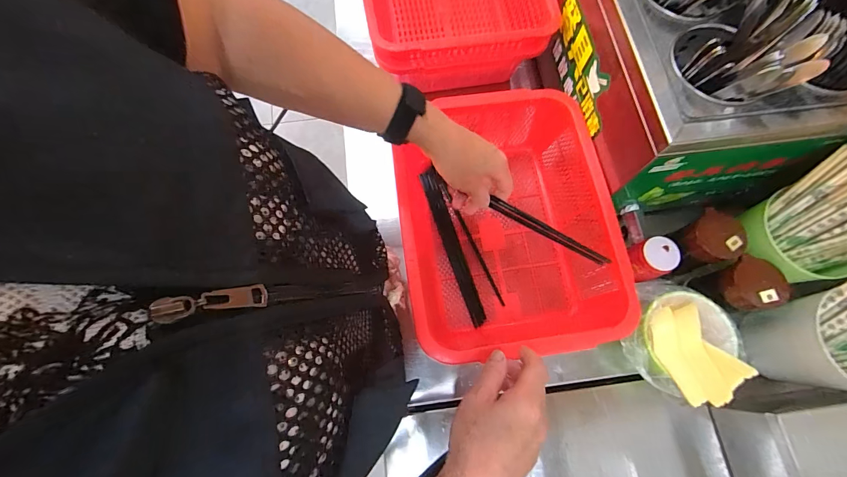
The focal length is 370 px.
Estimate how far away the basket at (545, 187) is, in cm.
51.0
